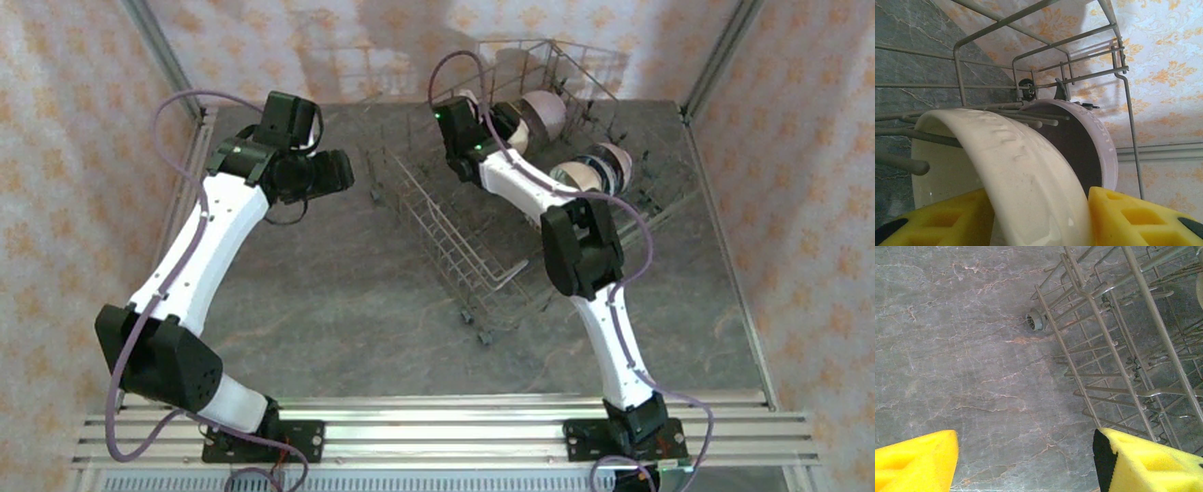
### How much reach is still needed along the approach axis to get level with the small wheel located at (x=1035, y=320)? (in m)
0.22m

### With respect to the gripper, is the small wheel located at (x=1035, y=320) located on the left or on the right?
right

